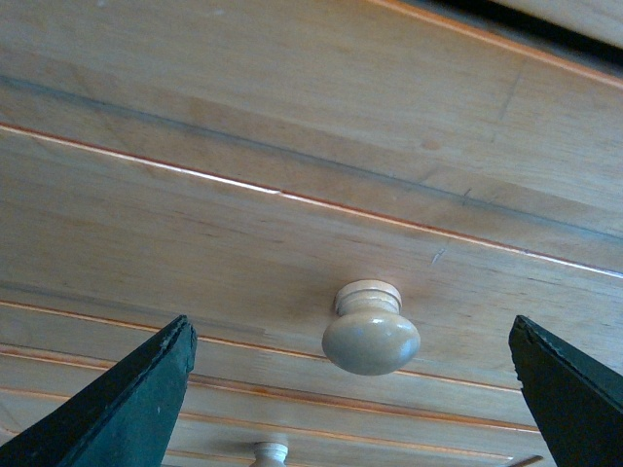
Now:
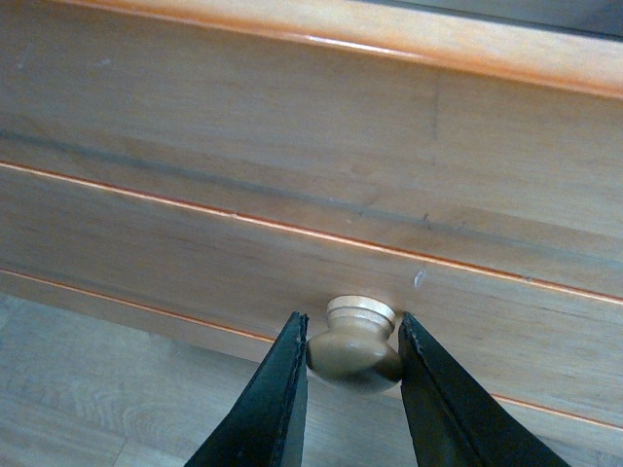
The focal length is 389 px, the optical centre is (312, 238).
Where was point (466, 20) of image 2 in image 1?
moved
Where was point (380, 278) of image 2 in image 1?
moved
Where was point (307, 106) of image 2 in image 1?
moved
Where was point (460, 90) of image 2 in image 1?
moved
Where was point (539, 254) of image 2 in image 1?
moved
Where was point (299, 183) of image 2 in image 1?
moved
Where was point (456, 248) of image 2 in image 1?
moved
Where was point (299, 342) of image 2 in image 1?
on the gripper
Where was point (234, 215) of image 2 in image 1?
moved
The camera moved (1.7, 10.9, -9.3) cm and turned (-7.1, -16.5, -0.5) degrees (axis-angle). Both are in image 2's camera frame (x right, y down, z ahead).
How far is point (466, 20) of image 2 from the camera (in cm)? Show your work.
In image 1: it moved, so can't triangulate
Depth ≈ 5.5 cm
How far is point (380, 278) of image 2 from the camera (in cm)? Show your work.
In image 1: it moved, so can't triangulate
Depth ≈ 9.0 cm
